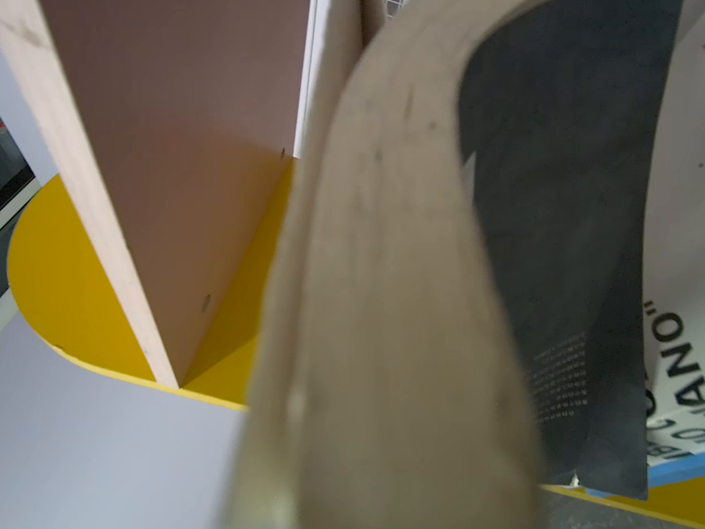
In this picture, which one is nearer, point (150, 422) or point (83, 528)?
point (83, 528)

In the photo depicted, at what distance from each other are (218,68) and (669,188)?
8.20 inches

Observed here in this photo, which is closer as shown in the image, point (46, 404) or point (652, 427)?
point (652, 427)

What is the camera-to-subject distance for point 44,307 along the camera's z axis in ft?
0.792

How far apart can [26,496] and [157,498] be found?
0.635ft

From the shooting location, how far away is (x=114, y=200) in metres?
0.111

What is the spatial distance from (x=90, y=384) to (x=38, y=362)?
0.106 meters

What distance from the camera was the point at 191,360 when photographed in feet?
0.764

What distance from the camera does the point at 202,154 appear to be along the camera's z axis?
15.8 centimetres

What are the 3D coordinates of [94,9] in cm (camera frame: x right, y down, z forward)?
(-5.5, -5.1, 8.2)

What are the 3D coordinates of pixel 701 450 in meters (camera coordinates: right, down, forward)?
(0.164, 0.081, 0.169)

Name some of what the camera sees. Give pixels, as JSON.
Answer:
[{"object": "book", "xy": [399, 251]}]

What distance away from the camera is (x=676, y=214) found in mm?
159

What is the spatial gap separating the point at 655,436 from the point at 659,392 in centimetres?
2.7

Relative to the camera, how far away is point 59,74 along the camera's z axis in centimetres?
8.1

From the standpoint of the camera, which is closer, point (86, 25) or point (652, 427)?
point (86, 25)

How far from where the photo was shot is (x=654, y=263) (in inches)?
6.60

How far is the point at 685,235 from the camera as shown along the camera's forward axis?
154mm
